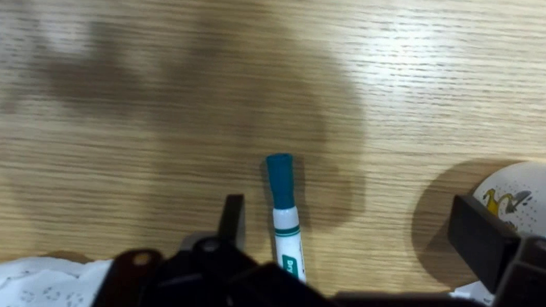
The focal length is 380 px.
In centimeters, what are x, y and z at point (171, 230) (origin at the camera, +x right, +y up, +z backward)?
(-7.1, -5.4, -26.4)

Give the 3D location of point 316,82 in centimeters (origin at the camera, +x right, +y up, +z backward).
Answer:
(2.8, 4.5, -24.5)

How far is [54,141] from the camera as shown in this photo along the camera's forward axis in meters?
0.25

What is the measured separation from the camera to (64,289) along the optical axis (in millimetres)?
265

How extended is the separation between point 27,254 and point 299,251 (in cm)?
19.2

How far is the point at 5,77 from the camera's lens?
24.5 cm

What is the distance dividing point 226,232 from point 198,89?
142mm

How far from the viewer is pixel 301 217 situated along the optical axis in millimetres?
263

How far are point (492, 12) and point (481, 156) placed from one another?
0.295ft

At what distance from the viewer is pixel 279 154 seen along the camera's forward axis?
0.24m

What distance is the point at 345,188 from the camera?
0.26m

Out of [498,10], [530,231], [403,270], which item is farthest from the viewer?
[403,270]

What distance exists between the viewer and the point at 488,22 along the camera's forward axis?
0.24m

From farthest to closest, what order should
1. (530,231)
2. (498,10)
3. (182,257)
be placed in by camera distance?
(498,10)
(530,231)
(182,257)

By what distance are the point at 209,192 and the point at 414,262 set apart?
152 millimetres

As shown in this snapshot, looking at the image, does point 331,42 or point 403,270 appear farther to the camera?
point 403,270

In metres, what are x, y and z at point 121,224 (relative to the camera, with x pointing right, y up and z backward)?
(-0.105, -0.049, -0.264)

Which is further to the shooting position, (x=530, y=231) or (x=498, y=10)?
(x=498, y=10)

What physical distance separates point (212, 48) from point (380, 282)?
0.20m

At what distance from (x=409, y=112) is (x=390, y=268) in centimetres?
11.0

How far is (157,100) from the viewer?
24.7cm

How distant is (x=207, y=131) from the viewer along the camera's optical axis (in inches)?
9.88

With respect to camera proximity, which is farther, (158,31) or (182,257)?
(158,31)
